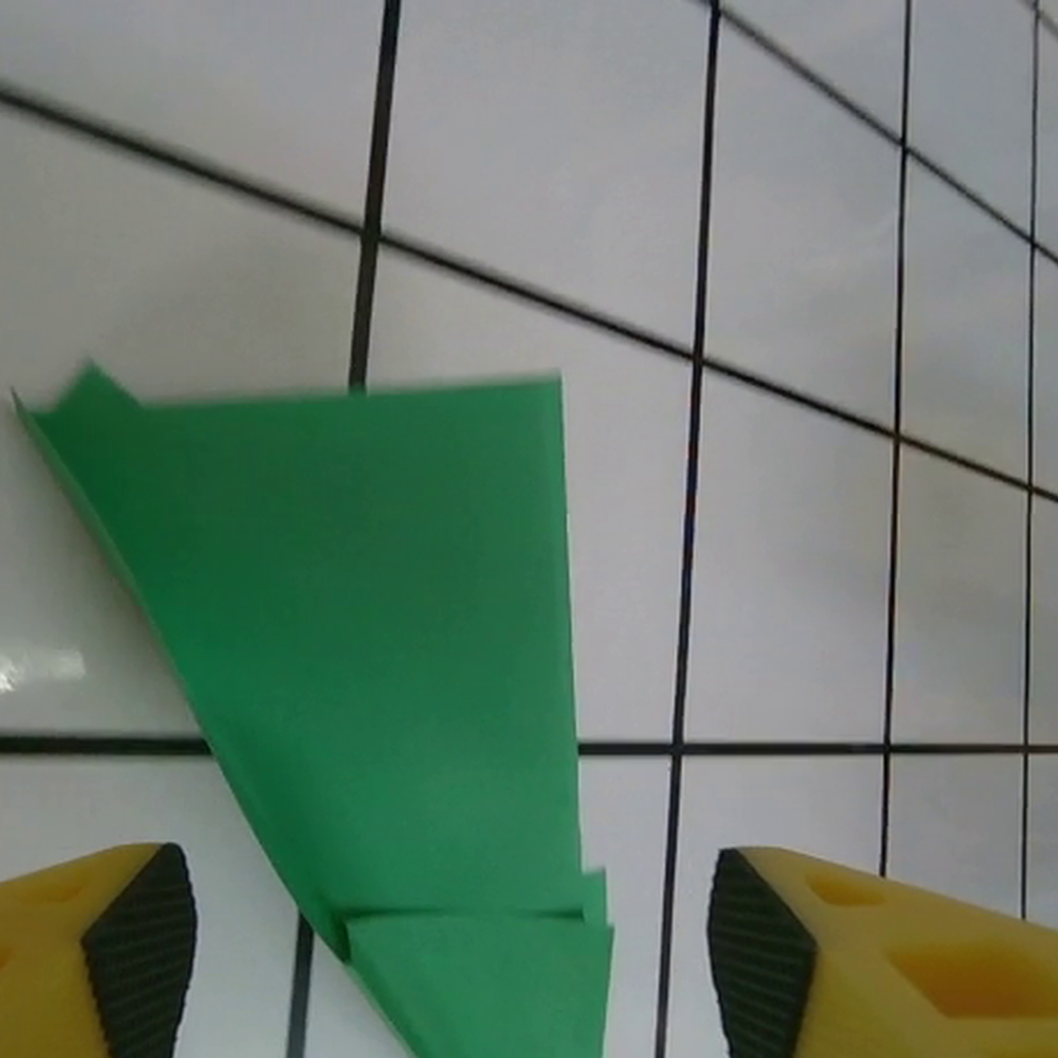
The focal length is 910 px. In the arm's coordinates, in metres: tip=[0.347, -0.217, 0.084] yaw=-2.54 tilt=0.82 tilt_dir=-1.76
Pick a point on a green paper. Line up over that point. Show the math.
Green paper: pixel (496, 999)
Spot straight below the gripper: (182, 785)
Error right in the image ≈ 0.060 m
Error up in the image ≈ -0.046 m
Image right, in the arm's axes = (cos(yaw), sin(yaw)) = (cos(-2.54), sin(-2.54)) = (-0.824, -0.566)
Image up, in the arm's axes = (-sin(yaw), cos(yaw)) = (0.566, -0.824)
Move = error right * image right + error up * image up = 0.060 * (-0.824, -0.566) + (-0.046) * (0.566, -0.824) = (-0.075, 0.004) m
Goal = tip + move = (0.347, -0.217) + (-0.075, 0.004) = (0.272, -0.213) m
Distance to move = sqrt((-0.075)^2 + 0.004^2) = 0.075 m
Lined up before moving (within 0.02 m)? 0.075 >= 0.02, so no
